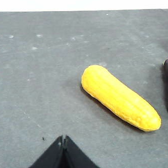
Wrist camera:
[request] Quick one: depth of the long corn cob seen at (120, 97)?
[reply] 29.6 centimeters
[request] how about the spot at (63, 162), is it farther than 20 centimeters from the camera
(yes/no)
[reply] no
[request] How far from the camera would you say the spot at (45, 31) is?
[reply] 56.6 centimeters
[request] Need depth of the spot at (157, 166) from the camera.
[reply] 25.1 centimeters
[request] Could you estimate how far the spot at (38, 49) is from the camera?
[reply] 47.6 centimeters
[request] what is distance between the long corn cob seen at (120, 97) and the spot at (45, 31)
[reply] 33.8 centimeters
